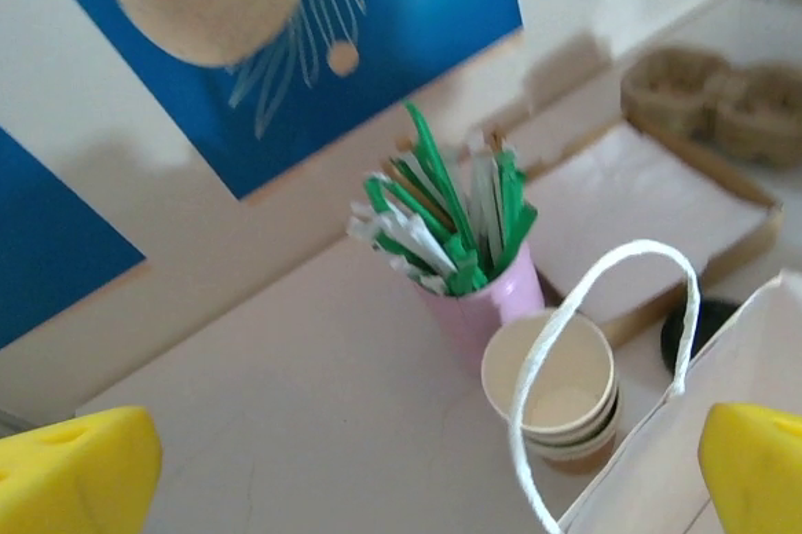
[request] am i left of the cup @ (468,318)
(yes/no)
[reply] Yes.
[request] Estimate how much forward motion is left before the fingertips draw level with the cup @ (468,318). Tell me briefly.
[reply] Approximately 29.3 cm.
